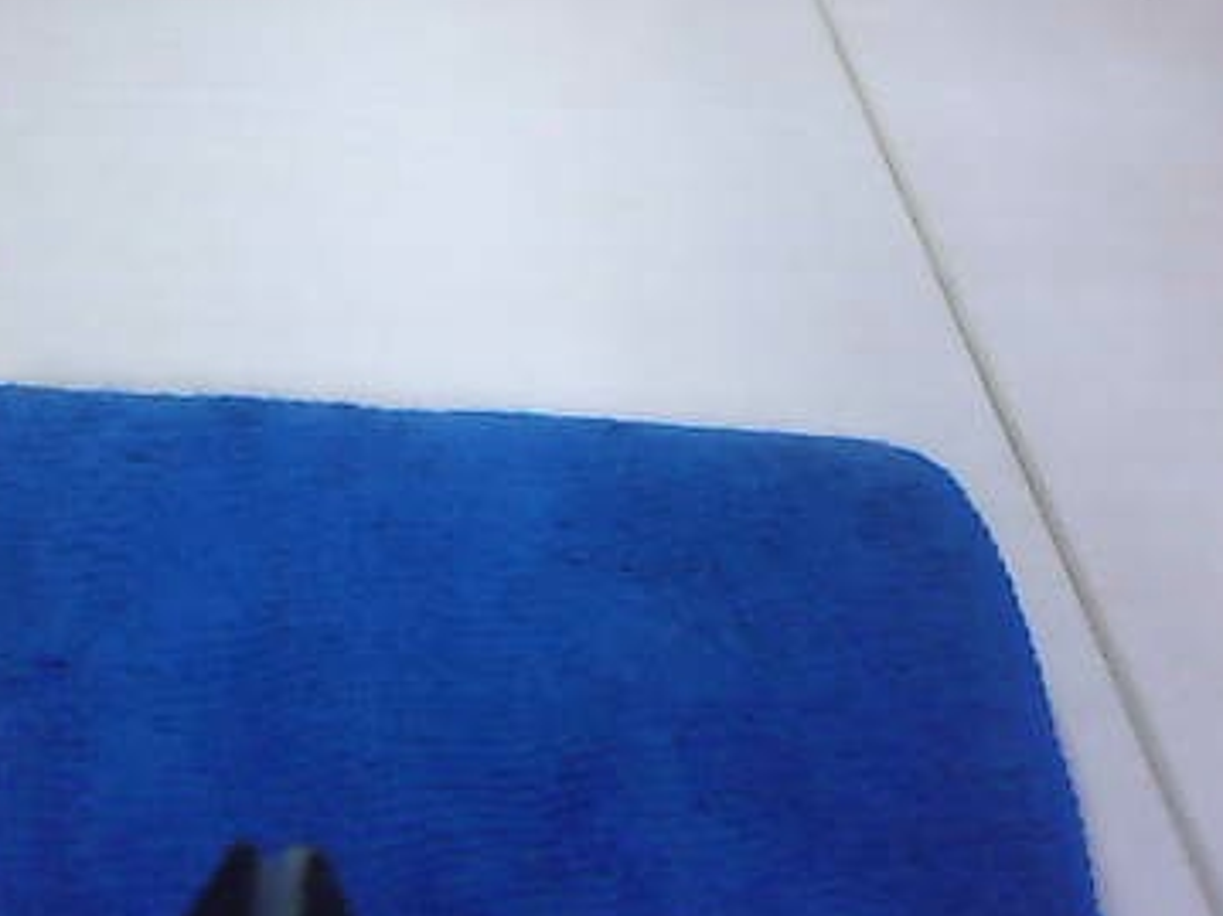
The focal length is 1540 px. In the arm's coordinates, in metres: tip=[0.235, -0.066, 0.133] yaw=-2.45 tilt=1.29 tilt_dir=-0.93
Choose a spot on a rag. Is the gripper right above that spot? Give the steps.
Rag: at (434, 757)
Spot straight below the gripper: below the picture
Offset right in the picture ≈ 0.028 m
Offset up in the picture ≈ 0.056 m
Picture right, in the arm's axes = (cos(yaw), sin(yaw)) = (cos(-2.45), sin(-2.45)) = (-0.770, -0.638)
Picture up, in the arm's axes = (-sin(yaw), cos(yaw)) = (0.638, -0.770)
Move = offset right · picture right + offset up · picture up = 0.028 · (-0.770, -0.638) + 0.056 · (0.638, -0.770) = (0.014, -0.061) m
Goal = tip + move = (0.235, -0.066) + (0.014, -0.061) = (0.249, -0.127) m
Distance to move = √(0.014² + (-0.061)²) = 0.063 m
Lined up (within 0.02 m)? 0.063 ≥ 0.02, so no
